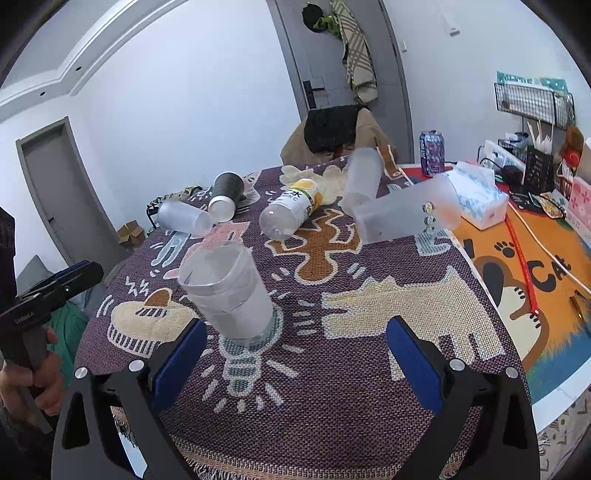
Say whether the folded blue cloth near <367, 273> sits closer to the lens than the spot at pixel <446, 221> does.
Can't see any folded blue cloth
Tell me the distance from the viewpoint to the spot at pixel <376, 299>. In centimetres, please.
24.0
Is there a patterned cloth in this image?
Yes
